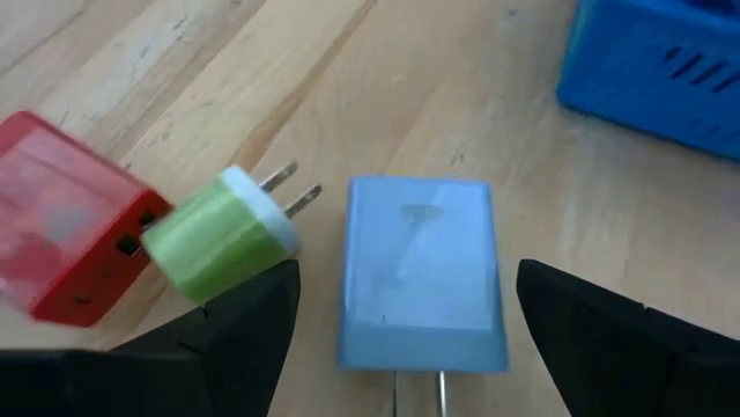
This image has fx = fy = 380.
- As a shutter curtain closes across the frame starting from the right, which is hidden last, the green plug or the light blue block at 422,319?
- the green plug
- Is it true or false that the green plug lies on the side of the light blue block at 422,319 opposite the left?
- false
